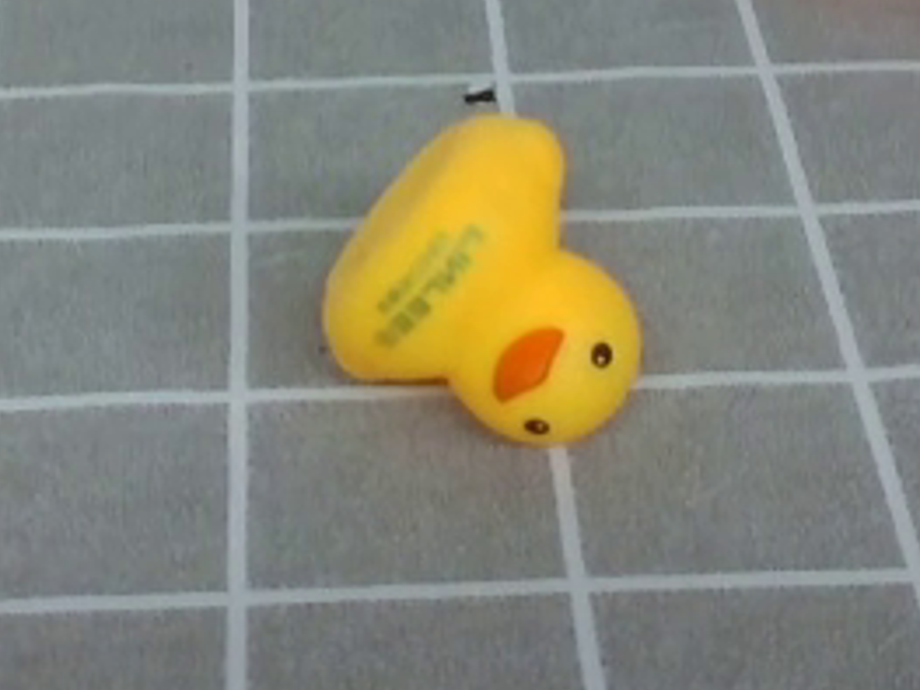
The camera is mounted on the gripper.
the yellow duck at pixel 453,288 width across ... 4.5 cm
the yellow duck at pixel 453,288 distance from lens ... 31.3 cm
